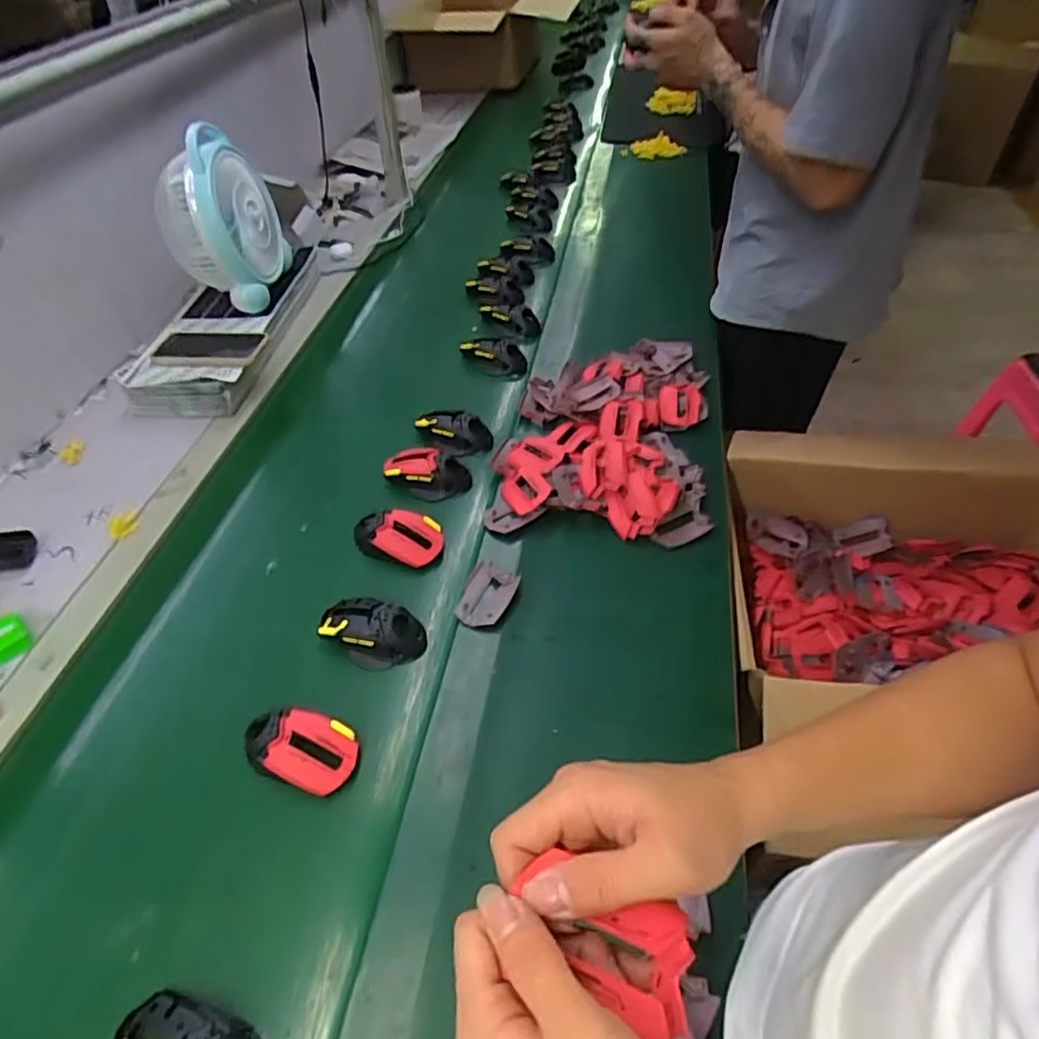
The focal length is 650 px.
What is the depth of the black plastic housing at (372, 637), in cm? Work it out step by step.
Opposite edges: (317, 634), (427, 634)
True size ≈ 12.0 cm
Size in pixels = 427 − 317 = 110 px
Depth = focal length × true size / size in pixels = 650 × 12.0 / 110 = 70.9 cm
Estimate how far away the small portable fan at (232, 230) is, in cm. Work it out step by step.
Opposite edges: (160, 173), (269, 300)
True size ≈ 27.5 cm
Size in pixels = √((269 − 160)² + (300 − 173)²) = 167 px
Depth = focal length × true size / size in pixels = 650 × 27.5 / 167 = 107.0 cm
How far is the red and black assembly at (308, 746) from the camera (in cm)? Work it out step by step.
Opposite edges: (248, 725), (355, 770)
True size ≈ 11.1 cm
Size in pixels = √((355 − 248)² + (770 − 725)²) = 116 px
Depth = focal length × true size / size in pixels = 650 × 11.1 / 116 = 62.2 cm
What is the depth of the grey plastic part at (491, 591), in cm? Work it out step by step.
Opposite edges: (499, 568), (472, 629)
True size ≈ 7.7 cm
Size in pixels = √((499 − 472)² + (629 − 568)²) = 67 px
Depth = focal length × true size / size in pixels = 650 × 7.7 / 67 = 74.7 cm
